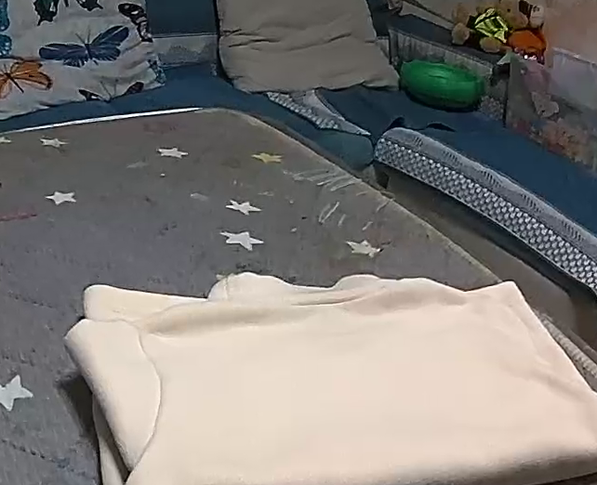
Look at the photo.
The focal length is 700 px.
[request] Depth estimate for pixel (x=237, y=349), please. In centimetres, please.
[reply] 33.4 cm.
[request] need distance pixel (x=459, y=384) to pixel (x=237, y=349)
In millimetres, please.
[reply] 113 mm.
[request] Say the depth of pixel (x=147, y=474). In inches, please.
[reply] 9.3 in.
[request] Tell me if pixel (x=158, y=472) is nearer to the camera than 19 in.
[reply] Yep.
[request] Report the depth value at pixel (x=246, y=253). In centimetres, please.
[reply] 46.4 cm.
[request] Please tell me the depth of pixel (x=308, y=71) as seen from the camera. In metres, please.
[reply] 2.156 m.
